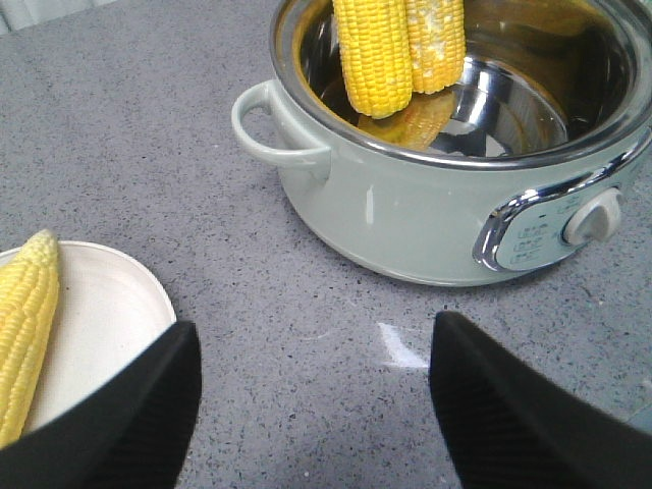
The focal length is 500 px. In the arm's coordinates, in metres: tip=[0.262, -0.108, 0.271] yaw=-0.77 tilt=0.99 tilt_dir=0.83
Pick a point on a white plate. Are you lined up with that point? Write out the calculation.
White plate: at (114, 308)
Where the gripper would land, going straight down: (322, 486)
Error right in the picture ≈ -0.140 m
Error up in the picture ≈ 0.109 m
Picture right, in the arm's axes = (cos(yaw), sin(yaw)) = (cos(-0.77), sin(-0.77)) = (0.718, -0.696)
Picture up, in the arm's axes = (-sin(yaw), cos(yaw)) = (0.696, 0.718)
Move = error right × picture right + error up × picture up = -0.140 × (0.718, -0.696) + 0.109 × (0.696, 0.718) = (-0.025, 0.176) m
Target = tip + move = (0.262, -0.108) + (-0.025, 0.176) = (0.237, 0.068) m
Length of the move = √((-0.025)² + 0.176²) = 0.178 m
Lined up (within 0.02 m)? 0.178 ≥ 0.02, so no
